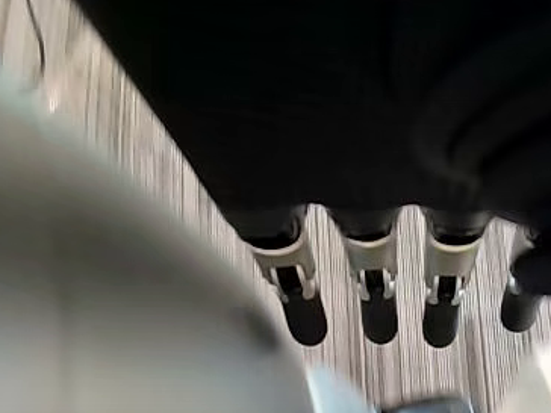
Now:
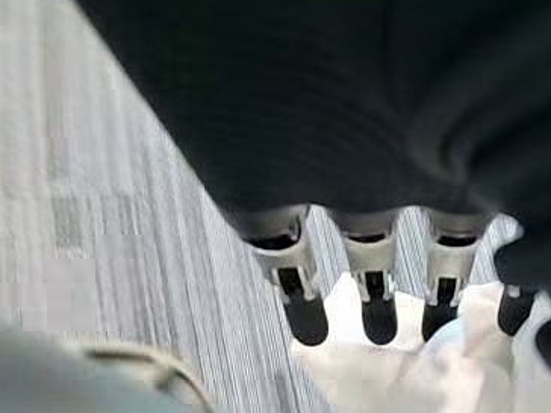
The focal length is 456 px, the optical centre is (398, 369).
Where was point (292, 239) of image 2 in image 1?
on the gripper
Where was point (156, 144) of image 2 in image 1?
hidden
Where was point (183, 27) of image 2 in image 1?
on the gripper
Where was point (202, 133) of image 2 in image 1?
on the gripper
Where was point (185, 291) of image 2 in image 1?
hidden
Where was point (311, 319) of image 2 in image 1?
on the gripper
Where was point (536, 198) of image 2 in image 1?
on the gripper
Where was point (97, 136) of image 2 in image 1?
hidden
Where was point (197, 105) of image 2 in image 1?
on the gripper
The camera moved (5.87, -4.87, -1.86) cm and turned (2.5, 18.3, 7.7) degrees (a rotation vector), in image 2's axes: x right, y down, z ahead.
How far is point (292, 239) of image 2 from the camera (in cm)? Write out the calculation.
Match in image 1: it moves with the camera, so can't triangulate
Depth ≈ 12.7 cm
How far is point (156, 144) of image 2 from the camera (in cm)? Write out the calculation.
Match in image 1: hidden, so can't triangulate
Depth ≈ 66.2 cm
